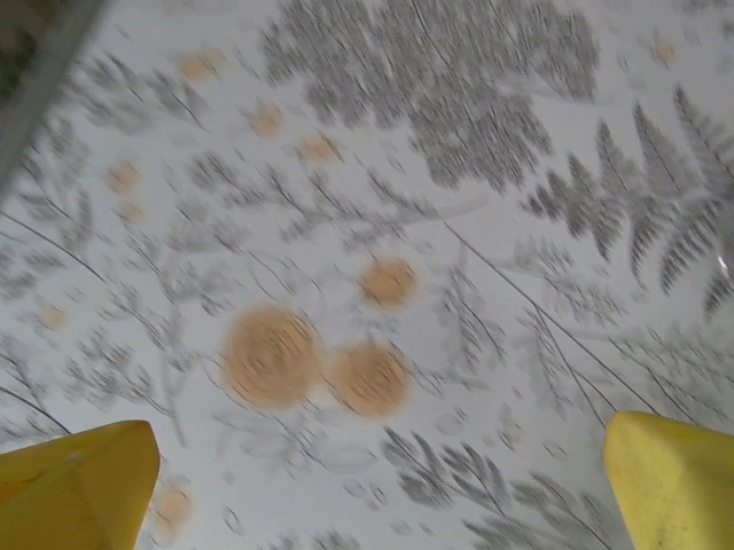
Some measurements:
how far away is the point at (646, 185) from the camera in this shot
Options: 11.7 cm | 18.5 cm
18.5 cm

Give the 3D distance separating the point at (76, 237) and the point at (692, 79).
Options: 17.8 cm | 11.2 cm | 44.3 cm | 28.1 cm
28.1 cm

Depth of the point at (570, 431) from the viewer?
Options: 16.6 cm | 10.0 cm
16.6 cm

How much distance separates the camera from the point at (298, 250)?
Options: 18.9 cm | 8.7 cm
18.9 cm

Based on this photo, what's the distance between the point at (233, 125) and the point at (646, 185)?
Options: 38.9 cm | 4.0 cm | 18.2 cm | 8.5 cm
18.2 cm

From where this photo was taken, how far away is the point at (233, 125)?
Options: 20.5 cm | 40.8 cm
20.5 cm

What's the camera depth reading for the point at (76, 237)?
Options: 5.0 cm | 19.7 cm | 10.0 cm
19.7 cm

